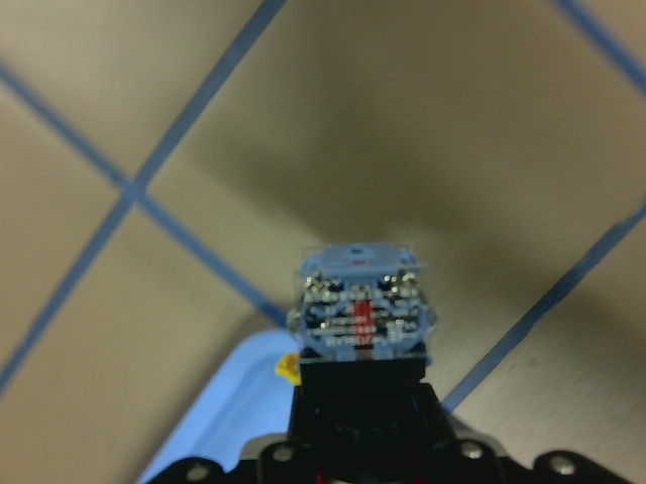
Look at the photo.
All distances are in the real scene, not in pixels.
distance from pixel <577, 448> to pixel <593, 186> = 7.0 inches
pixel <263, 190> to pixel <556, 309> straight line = 7.9 inches
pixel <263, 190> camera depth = 11.8 inches
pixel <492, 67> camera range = 10.9 inches
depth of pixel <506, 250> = 11.6 inches
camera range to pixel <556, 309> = 11.8 inches
